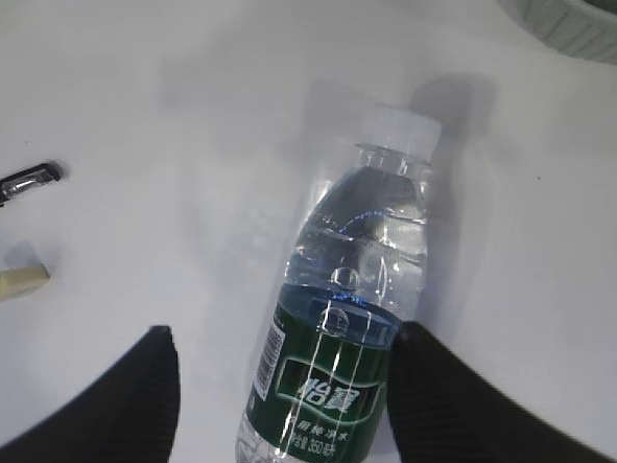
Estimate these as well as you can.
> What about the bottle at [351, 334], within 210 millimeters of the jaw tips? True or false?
true
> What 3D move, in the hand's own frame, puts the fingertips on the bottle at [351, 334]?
right by 30 millimeters, down by 50 millimeters, forward by 69 millimeters
